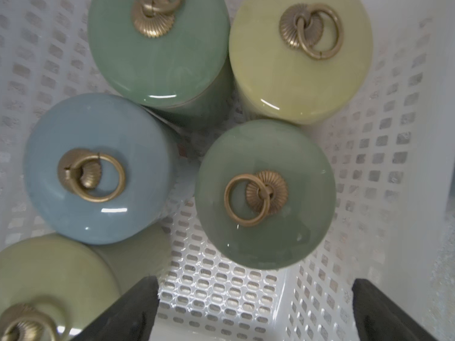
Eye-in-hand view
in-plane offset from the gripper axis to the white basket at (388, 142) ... 0.079 meters right and 0.047 meters up.
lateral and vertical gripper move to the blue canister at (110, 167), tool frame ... 0.079 meters left and 0.040 meters up.
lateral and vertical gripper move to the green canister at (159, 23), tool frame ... 0.053 meters left and 0.104 meters up.
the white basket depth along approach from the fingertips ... 0.053 meters.
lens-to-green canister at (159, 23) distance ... 0.110 meters.
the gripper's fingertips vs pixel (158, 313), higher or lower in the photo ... Higher.
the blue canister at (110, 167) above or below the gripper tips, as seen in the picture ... Above.
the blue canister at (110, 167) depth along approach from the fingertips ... 0.035 meters.
